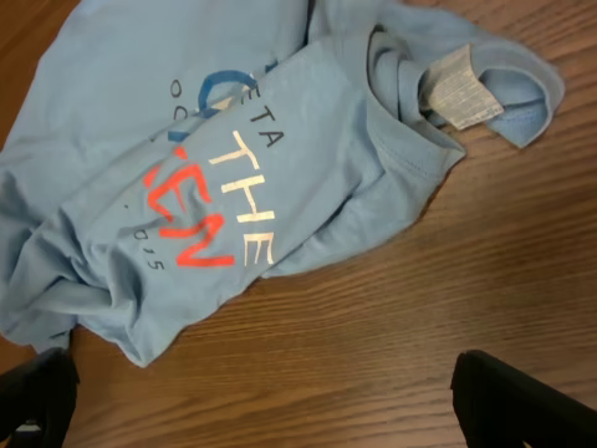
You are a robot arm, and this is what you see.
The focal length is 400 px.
Depth to the surface at [536, 187], please. (Unit: m) Leave out the unit.
Answer:
0.228
Distance of the surface at [39, 387] from the lens in m? Leave out the unit.
Answer:
0.075
The surface at [357, 261]: more than 0.1 meters from the lens or not? Reply YES or NO.
Answer:
YES.
distance the surface at [357, 261] and the surface at [74, 248]
(Unit: m) Leave out the unit.
Answer:
0.266
